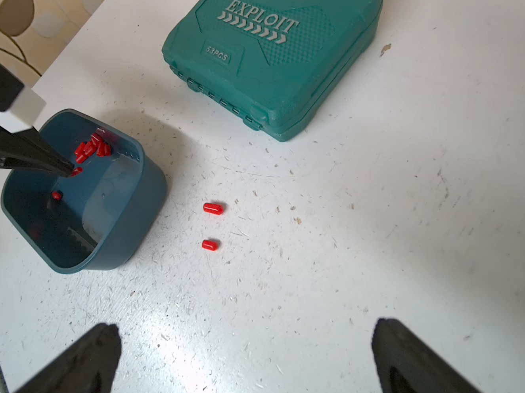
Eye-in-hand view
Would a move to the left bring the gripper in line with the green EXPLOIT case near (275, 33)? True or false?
False.

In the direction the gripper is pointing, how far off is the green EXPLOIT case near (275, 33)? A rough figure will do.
29 cm.

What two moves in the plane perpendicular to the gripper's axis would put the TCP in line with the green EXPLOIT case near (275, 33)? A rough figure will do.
4 cm to the right and 10 cm up.

